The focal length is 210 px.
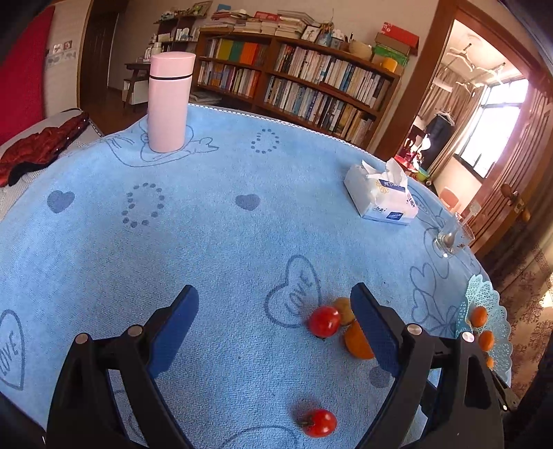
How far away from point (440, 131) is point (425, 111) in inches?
28.16

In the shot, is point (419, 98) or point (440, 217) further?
point (419, 98)

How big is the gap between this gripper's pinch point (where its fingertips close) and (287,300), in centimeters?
7.1

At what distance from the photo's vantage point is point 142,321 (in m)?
0.14

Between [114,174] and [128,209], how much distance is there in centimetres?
6.7

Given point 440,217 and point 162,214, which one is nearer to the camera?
point 162,214

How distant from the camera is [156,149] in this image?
11.28 inches

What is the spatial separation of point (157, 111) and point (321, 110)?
46.42 inches

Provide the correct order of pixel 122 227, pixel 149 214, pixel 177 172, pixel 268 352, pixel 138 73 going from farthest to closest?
pixel 138 73
pixel 177 172
pixel 149 214
pixel 122 227
pixel 268 352

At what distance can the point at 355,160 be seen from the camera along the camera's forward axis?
414 mm

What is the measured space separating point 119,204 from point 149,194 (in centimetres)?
3.8

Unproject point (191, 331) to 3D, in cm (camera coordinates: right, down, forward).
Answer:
(-6.6, 8.3, 14.7)

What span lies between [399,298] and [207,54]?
2104mm

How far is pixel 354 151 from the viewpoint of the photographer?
424 millimetres

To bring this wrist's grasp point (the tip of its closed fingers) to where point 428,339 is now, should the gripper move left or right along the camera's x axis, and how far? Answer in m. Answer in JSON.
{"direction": "right", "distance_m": 0.061}

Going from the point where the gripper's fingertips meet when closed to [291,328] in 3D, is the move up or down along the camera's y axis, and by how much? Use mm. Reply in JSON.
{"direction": "down", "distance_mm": 55}

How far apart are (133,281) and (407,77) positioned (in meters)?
1.54

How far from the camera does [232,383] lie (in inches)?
5.05

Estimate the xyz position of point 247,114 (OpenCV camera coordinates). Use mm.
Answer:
(-56, -237, 397)

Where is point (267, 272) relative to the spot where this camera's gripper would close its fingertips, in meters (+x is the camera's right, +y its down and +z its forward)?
(-0.007, 0.009, 0.075)

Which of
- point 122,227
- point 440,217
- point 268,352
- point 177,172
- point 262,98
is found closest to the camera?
point 268,352

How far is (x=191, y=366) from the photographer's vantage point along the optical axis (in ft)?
0.42

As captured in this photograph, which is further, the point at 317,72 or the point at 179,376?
the point at 317,72

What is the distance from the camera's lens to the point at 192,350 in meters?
0.14

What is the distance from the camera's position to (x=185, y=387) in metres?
0.12

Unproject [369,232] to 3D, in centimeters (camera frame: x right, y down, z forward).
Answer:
(14.2, 0.7, 29.5)

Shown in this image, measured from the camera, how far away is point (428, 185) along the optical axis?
346.2 cm
